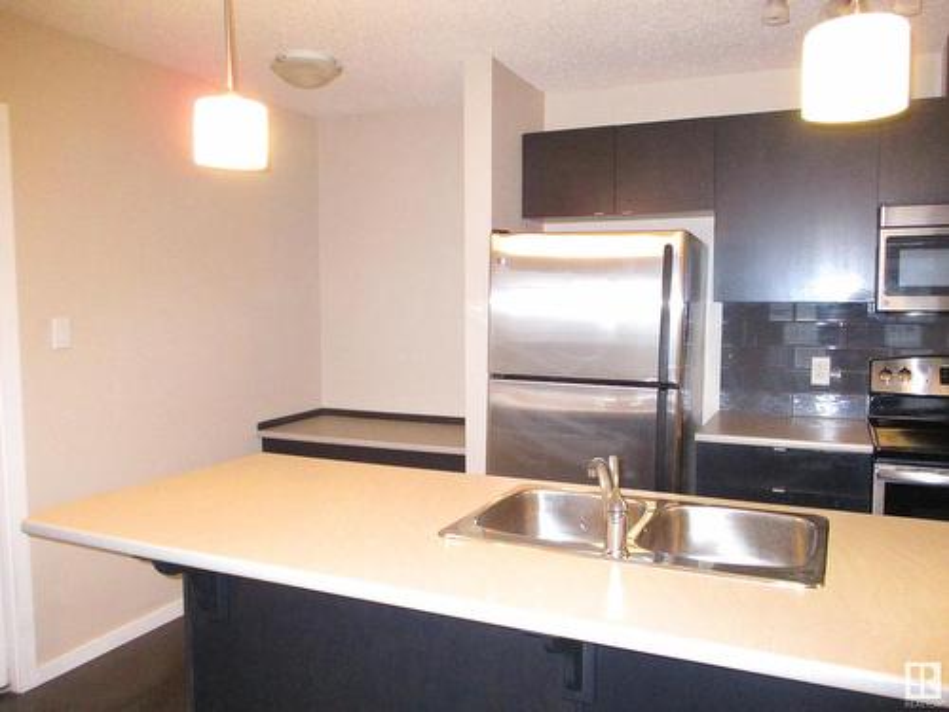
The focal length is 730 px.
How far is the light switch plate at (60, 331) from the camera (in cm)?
276.3
